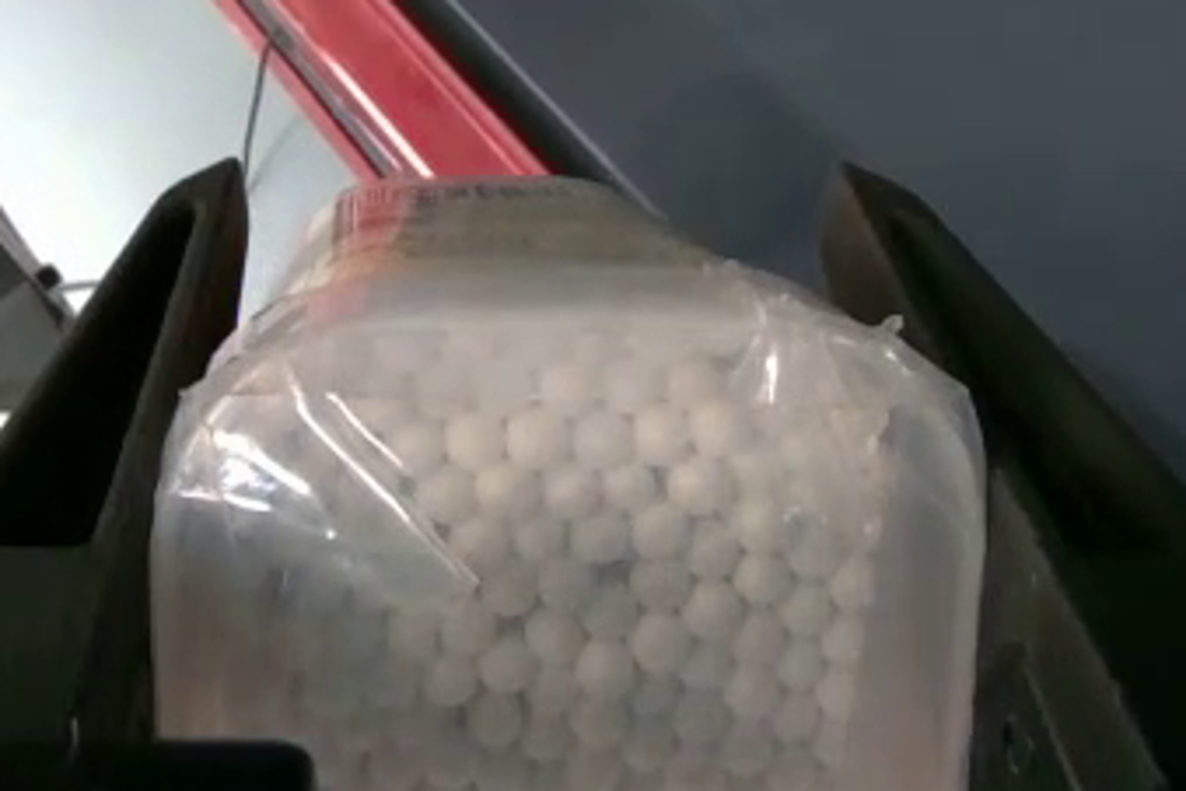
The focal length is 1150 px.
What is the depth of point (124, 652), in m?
0.079
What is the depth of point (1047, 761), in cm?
7.6
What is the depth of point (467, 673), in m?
0.082
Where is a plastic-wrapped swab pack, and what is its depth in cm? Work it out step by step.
Location: (565, 565)
Edges: (159, 512), (981, 512)
Apparent size = 981 − 159 = 822 px
Real size ≈ 6.0 cm
Depth = focal length × real size / apparent size = 1150 × 6.0 / 822 = 8.4 cm
